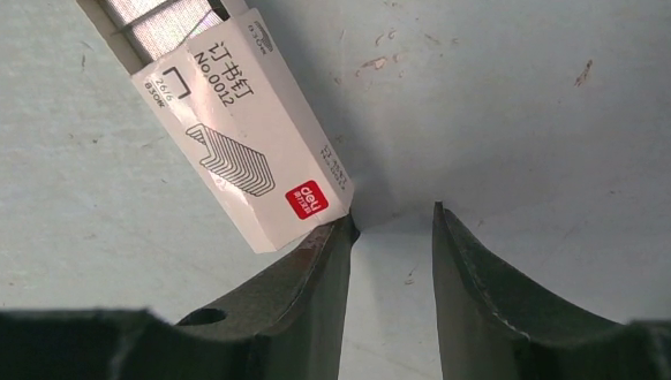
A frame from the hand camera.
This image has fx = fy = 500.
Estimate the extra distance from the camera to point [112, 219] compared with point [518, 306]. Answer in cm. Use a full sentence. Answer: Depth-wise, point [112, 219] exceeds point [518, 306] by 8.6 centimetres.
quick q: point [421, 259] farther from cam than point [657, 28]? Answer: yep
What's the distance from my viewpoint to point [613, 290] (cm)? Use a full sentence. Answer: The camera is separated from point [613, 290] by 16.0 centimetres.
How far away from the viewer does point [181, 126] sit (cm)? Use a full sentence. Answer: In this image, the depth of point [181, 126] is roughly 11.8 centimetres.
